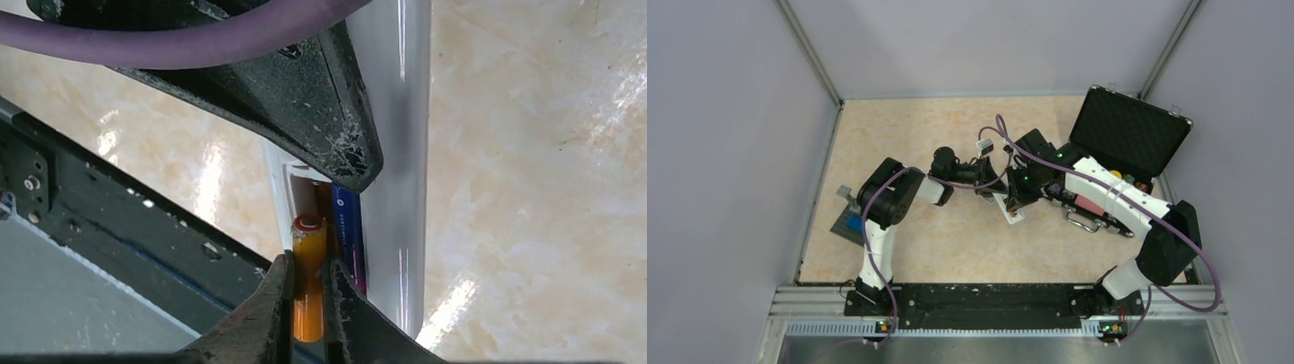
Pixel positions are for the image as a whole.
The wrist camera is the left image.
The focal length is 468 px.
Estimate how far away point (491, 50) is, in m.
0.225
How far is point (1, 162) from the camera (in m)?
0.418
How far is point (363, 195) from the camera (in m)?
0.125
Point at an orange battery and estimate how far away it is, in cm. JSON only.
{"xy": [307, 292], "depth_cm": 13.8}
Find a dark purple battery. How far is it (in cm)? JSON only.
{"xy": [348, 238], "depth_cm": 13.5}
